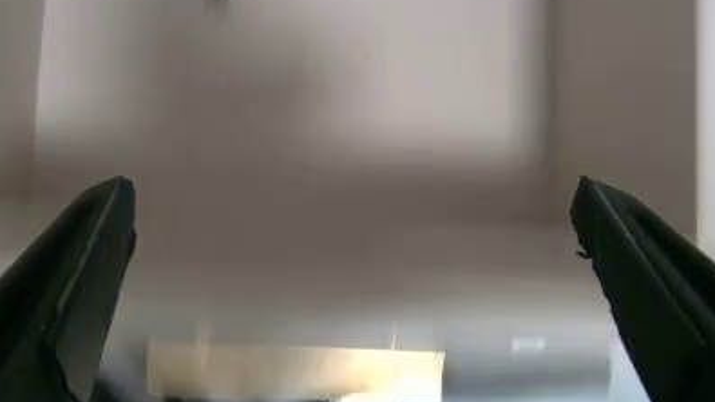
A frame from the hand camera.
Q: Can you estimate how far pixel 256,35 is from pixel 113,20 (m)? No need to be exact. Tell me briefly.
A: Roughly 0.09 m.
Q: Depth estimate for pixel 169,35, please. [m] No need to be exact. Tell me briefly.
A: 0.38 m from the camera.
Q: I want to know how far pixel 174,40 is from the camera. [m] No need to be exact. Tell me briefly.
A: 0.38 m.
